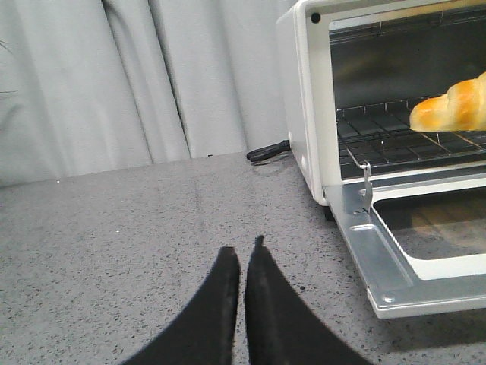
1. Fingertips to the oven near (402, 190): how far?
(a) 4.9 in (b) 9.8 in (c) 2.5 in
b
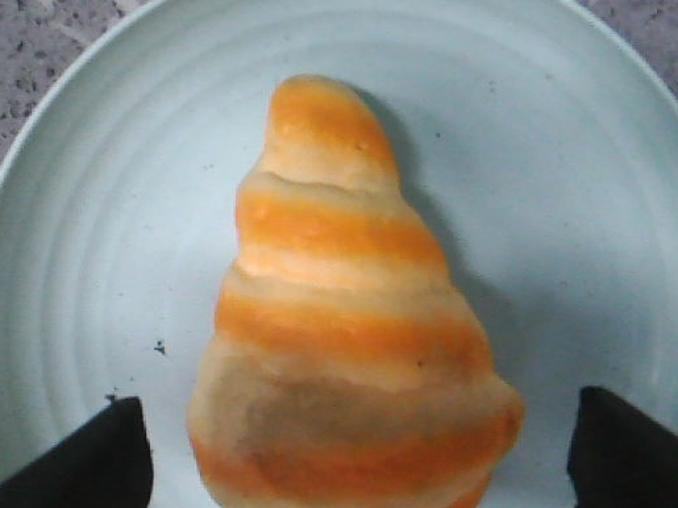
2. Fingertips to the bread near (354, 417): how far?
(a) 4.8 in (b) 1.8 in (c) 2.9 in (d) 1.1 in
d
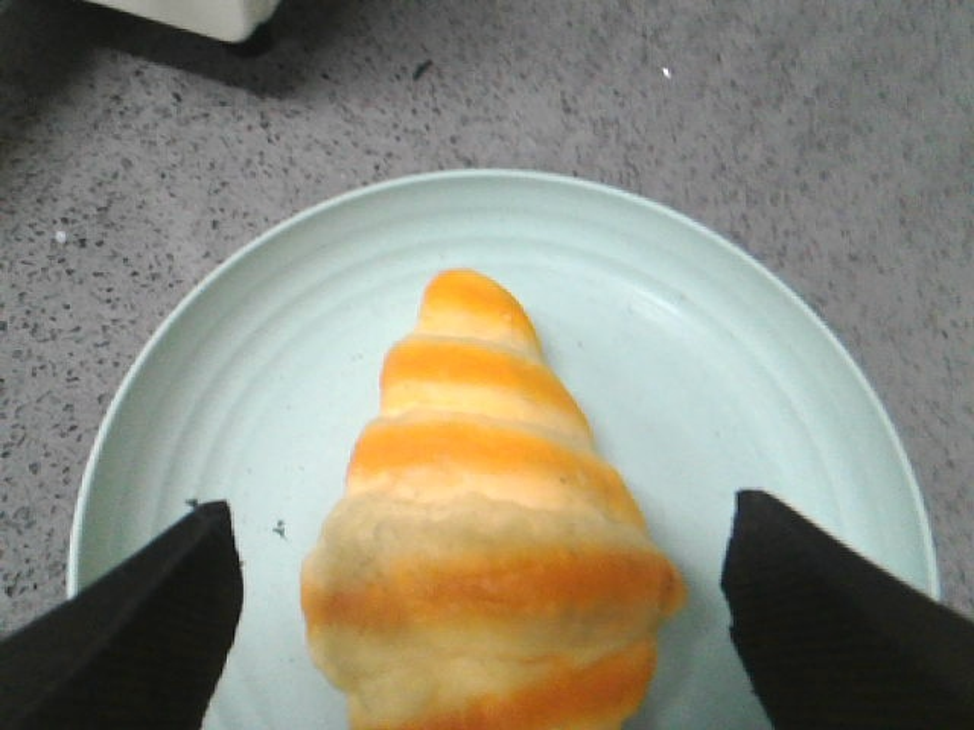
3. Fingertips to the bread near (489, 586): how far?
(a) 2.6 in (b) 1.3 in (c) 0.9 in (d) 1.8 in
b
